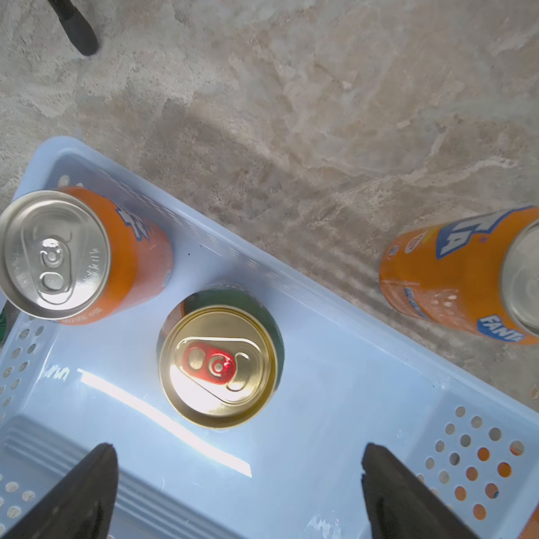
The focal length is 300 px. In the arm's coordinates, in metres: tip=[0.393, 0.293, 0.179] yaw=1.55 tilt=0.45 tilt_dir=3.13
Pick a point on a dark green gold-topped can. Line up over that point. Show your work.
Dark green gold-topped can: pixel (217, 367)
Where the gripper would land: (242, 397)
Offset right in the picture ≈ -0.012 m
Offset up in the picture ≈ 0.014 m
Picture right, in the arm's axes = (cos(yaw), sin(yaw)) = (cos(1.55), sin(1.55)) = (0.021, 1.000)
Picture up, in the arm's axes = (-sin(yaw), cos(yaw)) = (-1.000, 0.021)
Move = offset right · picture right + offset up · picture up = -0.012 · (0.021, 1.000) + 0.014 · (-1.000, 0.021) = (-0.014, -0.012) m
Goal = tip + move = (0.393, 0.293) + (-0.014, -0.012) = (0.379, 0.281) m
Length of the move = √((-0.014)² + (-0.012)²) = 0.018 m
Lined up already (within 0.02 m)? 0.018 < 0.02, so yes
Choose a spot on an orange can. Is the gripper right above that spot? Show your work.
Orange can: pixel (64, 254)
Where the gripper would land: (242, 397)
Offset right in the picture ≈ -0.083 m
Offset up in the picture ≈ 0.061 m
Picture right, in the arm's axes = (cos(yaw), sin(yaw)) = (cos(1.55), sin(1.55)) = (0.021, 1.000)
Picture up, in the arm's axes = (-sin(yaw), cos(yaw)) = (-1.000, 0.021)
Move = offset right · picture right + offset up · picture up = -0.083 · (0.021, 1.000) + 0.061 · (-1.000, 0.021) = (-0.063, -0.082) m
Goal = tip + move = (0.393, 0.293) + (-0.063, -0.082) = (0.330, 0.211) m
Length of the move = √((-0.063)² + (-0.082)²) = 0.103 m
Lined up (within 0.02 m)? 0.103 ≥ 0.02, so no
